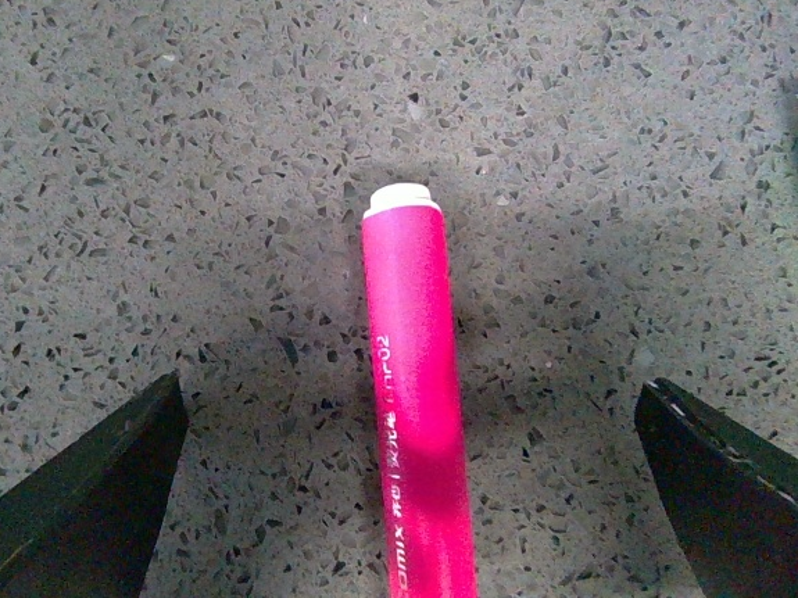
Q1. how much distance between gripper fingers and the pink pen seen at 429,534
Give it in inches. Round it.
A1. approximately 1 in

